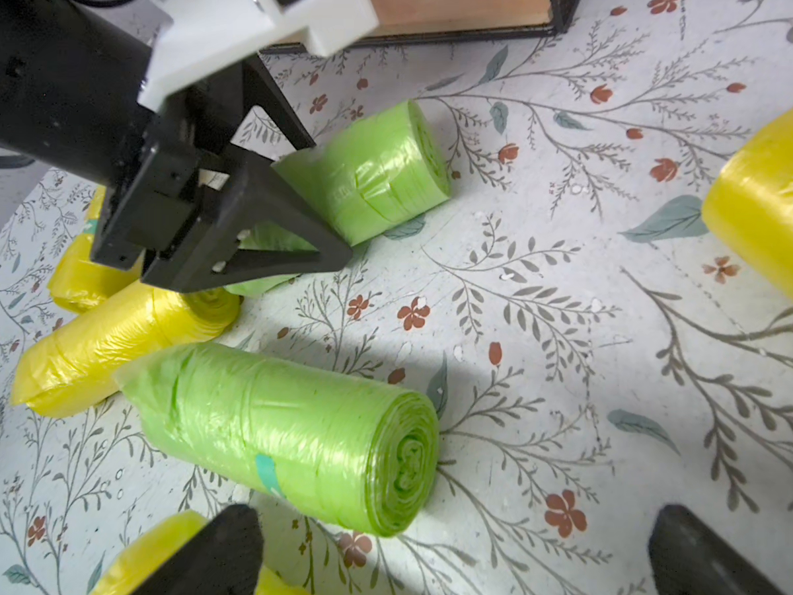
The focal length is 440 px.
**Question:** What lateral offset do the fingertips have to make up to be aligned with the green roll seen at column 374, row 166? Use mm. Return JSON. Count right as positive.
**Answer:** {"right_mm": -40}

**Question:** If the gripper moves 80 mm in the direction it points, is it still short of the green roll seen at column 374, row 166, or not? Return JSON.
**Answer:** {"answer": true}

